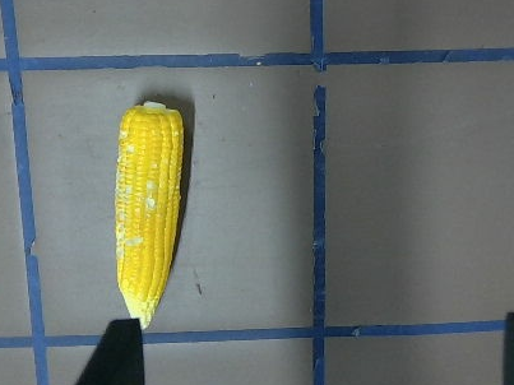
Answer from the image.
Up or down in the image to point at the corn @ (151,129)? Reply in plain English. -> Up, in its own frame.
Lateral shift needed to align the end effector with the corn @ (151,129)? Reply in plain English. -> Just about 103 millimeters left.
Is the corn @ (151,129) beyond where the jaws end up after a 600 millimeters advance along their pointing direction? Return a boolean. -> False
